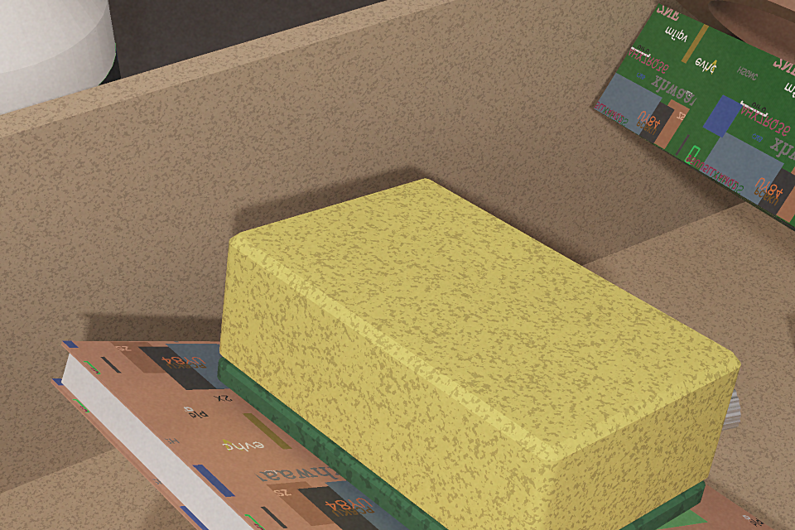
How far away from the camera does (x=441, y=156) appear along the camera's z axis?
1.374 feet

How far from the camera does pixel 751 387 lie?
440 millimetres

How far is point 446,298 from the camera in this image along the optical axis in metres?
0.310

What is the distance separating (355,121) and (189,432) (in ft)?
0.380

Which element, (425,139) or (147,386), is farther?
(425,139)

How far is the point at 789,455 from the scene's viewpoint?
1.377 feet

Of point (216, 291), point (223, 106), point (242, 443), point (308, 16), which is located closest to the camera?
point (242, 443)

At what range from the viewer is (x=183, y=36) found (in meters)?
0.594

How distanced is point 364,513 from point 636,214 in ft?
0.681

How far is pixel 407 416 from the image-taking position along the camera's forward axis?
0.292m

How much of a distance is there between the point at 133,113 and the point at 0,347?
0.244 feet

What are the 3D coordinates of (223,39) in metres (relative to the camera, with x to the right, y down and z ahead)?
(-0.071, -0.092, 0.592)

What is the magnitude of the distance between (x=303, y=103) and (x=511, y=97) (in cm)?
6.9

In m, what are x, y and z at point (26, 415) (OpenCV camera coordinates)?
(-0.102, 0.041, 0.399)

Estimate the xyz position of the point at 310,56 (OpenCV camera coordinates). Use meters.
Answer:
(-0.022, -0.054, 0.373)

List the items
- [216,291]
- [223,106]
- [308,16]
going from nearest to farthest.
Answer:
[223,106], [216,291], [308,16]

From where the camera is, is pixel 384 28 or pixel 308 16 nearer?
pixel 384 28

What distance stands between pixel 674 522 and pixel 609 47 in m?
0.146

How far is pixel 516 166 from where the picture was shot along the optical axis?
0.437 metres

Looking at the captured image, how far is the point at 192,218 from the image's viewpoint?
1.267 ft

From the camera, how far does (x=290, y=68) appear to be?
0.372 m

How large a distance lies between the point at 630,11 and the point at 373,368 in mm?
173

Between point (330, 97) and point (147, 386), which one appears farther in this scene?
point (330, 97)
